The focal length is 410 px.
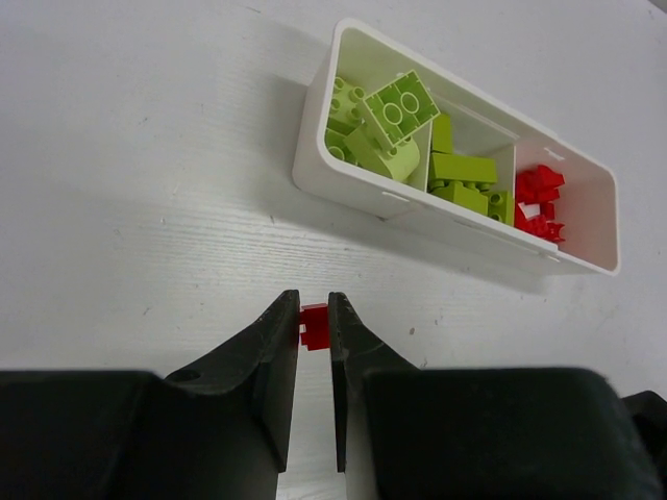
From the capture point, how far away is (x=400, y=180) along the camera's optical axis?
26.5 centimetres

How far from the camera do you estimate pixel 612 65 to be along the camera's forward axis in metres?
0.517

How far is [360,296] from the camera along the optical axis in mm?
283

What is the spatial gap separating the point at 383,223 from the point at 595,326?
27.1 centimetres

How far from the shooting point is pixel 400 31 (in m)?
0.343

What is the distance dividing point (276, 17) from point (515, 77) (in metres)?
0.257

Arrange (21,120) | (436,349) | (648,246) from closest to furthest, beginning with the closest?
(21,120), (436,349), (648,246)

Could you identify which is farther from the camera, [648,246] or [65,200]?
[648,246]

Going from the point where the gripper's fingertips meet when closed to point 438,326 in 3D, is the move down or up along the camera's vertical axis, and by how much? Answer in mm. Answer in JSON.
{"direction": "down", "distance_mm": 38}

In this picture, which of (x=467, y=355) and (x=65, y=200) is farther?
(x=467, y=355)

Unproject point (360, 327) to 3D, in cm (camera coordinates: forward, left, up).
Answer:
(10.7, -0.6, -1.9)

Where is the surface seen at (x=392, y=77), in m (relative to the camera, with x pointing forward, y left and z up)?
(0.272, -0.038, 0.120)

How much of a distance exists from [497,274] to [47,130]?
333 millimetres

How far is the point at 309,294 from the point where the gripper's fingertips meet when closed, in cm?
11.7

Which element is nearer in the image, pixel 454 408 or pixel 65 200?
pixel 454 408

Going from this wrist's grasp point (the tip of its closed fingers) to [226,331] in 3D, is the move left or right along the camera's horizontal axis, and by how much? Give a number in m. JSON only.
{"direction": "left", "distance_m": 0.058}

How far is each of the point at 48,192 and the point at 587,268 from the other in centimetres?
36.7

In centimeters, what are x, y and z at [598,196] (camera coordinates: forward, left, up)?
(36.2, -23.6, 5.3)

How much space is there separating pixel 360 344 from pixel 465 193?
20.5 cm

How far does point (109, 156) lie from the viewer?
222 millimetres

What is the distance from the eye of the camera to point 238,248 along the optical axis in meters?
0.248

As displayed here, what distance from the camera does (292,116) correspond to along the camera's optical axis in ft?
0.920

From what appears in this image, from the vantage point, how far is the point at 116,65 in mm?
230

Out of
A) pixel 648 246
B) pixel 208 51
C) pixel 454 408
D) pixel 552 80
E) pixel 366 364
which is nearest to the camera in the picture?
pixel 454 408

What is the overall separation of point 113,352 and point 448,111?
0.267m

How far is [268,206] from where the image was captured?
0.261m

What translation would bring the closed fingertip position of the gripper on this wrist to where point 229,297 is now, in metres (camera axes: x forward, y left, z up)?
(0.091, 0.057, -0.008)
